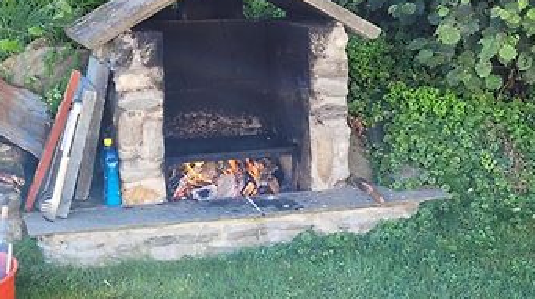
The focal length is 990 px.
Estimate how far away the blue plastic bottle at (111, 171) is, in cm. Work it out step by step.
Edges: (110, 137), (112, 206)
Real span ≈ 38.9 cm
Apparent span = √((112 - 110)² + (206 - 137)²) = 69 px
Distance from the camera = focal length × real span / apparent span = 990 × 38.9 / 69 = 558.1 cm
